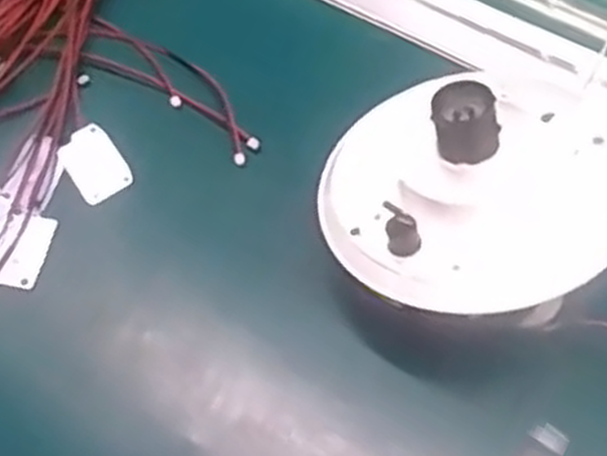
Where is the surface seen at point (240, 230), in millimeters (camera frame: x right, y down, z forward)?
(-29, 1, 422)

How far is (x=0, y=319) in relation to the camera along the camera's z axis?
1.340 ft

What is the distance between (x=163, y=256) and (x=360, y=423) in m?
0.114

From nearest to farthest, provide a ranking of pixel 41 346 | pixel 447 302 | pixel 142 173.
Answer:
pixel 447 302
pixel 41 346
pixel 142 173

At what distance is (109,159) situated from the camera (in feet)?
1.453

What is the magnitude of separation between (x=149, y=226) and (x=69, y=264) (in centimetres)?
4.0

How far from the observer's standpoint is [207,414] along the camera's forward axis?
0.383m

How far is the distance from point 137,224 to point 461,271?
0.504 ft

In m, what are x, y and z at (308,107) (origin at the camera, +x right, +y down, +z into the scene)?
(0.002, -0.058, 0.450)

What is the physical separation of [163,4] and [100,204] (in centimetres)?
12.3

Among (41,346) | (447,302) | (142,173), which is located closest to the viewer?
(447,302)

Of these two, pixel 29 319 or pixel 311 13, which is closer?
pixel 29 319

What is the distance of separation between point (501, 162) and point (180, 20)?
19.7 cm

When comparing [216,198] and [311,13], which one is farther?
[311,13]

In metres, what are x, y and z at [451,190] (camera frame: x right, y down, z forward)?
(0.057, -0.015, 0.368)

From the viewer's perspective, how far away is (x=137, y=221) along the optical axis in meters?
0.428

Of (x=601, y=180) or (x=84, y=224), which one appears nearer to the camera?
(x=601, y=180)

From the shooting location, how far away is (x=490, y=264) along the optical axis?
14.09 inches

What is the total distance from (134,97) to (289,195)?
0.099 meters

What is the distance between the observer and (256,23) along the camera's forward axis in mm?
478

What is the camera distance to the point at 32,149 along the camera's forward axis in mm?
446

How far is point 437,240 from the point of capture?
1.190ft

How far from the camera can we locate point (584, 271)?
1.153 feet
